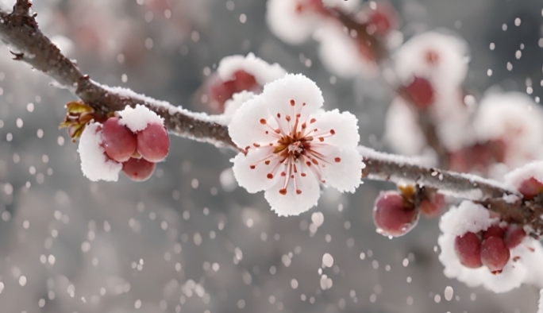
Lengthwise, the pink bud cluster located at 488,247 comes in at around 1.6 centimeters.
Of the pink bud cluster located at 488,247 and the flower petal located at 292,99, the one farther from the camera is the pink bud cluster.
